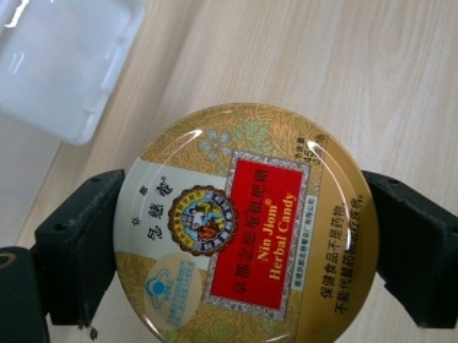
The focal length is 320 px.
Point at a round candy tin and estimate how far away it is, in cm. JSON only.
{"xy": [247, 223], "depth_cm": 7.5}
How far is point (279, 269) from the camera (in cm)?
7.4
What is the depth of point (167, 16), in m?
0.198
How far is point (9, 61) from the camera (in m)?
0.103
